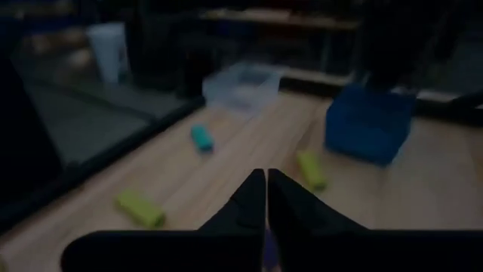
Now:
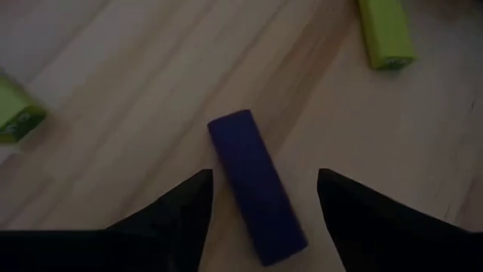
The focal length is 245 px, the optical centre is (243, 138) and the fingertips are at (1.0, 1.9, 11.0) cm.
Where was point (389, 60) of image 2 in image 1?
[314, 185]
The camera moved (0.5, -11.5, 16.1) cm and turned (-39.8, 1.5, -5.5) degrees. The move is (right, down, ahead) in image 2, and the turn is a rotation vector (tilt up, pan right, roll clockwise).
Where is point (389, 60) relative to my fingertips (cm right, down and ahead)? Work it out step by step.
In image 1: (314, 185)
Lens distortion: small
With the camera's turn undone = (314, 185) rotated by (39.8, -1.5, 5.5) degrees = (318, 11)
Parallax in x = 318 - 389 = -71 px
Pixels from centre = 318 - 243 = 75 px
Depth = (focal length · move right - pixels from centre · move ahead) / parallax = (245 · 0.5 - 75 · 16.1) / (-71) = (122.5 - 1207.5) / (-71) = -1085 / (-71) = 15.3 cm
Right of the camera = (x - centre x) · depth / focal length = (389 - 243) · 15.3 / 245 = 9.1 cm
Down from the camera = (y - centre y) · depth / focal length = (60 - 138) · 15.3 / 245 = -4.9 cm
Offset = (right, down, depth) - fingertips = (9.1, -4.9, 15.3) - (1.0, 1.9, 11.0) = (8.1, -6.8, 4.3) cm
If I closed now, would that point be between the fingertips? no
